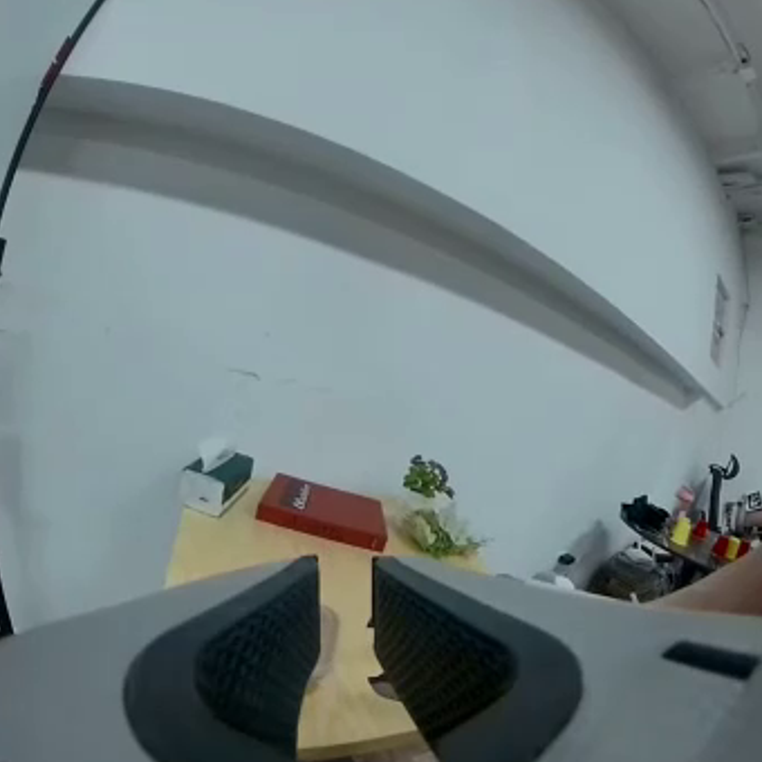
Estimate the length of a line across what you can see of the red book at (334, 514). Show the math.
Physical span: about 23.9 cm
Edges: (265, 496), (384, 528)
Span in the image = sqrt((384 - 265)^2 + (528 - 496)^2) = 123 px
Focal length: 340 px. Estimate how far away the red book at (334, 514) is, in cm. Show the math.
Depth = focal length * physical span / span in the image = 340 * 23.9 / 123 = 66.1 cm
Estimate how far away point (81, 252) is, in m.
0.578
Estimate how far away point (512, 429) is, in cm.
104.5
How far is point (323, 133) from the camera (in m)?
0.539
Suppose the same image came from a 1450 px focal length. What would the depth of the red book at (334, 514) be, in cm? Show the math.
Depth = focal length * physical span / span in the image = 1450 * 23.9 / 123 = 281.7 cm
